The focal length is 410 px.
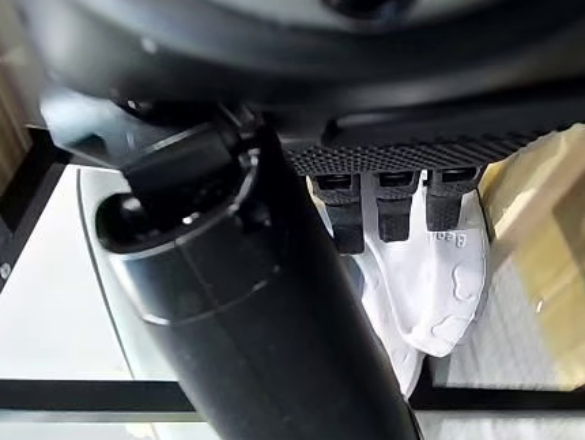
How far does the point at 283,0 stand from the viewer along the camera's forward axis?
4.6cm

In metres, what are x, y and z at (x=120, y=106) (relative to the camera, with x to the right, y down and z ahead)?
(-0.022, -0.014, 0.060)

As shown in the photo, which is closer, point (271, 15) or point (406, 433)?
point (271, 15)

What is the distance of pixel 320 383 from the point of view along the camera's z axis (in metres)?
0.063

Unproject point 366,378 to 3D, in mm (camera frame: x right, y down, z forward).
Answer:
(13, 27, 67)

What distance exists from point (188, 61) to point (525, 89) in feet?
0.133

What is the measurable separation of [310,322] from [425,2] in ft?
0.141

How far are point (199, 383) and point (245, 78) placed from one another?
4.4cm

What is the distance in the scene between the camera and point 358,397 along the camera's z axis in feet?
0.217

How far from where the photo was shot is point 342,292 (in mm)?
67

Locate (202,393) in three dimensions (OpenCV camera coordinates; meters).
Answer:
(-0.014, 0.027, 0.064)

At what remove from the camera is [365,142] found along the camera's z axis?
0.211 ft

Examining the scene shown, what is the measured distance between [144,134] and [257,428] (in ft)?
0.156

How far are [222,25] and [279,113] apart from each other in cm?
1.3

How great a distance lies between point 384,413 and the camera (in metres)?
0.069

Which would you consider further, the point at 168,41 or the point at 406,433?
the point at 406,433

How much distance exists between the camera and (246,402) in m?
0.063

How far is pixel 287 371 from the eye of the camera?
0.201 ft

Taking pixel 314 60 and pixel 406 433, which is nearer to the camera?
pixel 314 60

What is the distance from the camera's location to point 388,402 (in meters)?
0.070

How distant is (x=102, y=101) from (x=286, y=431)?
2.18 inches
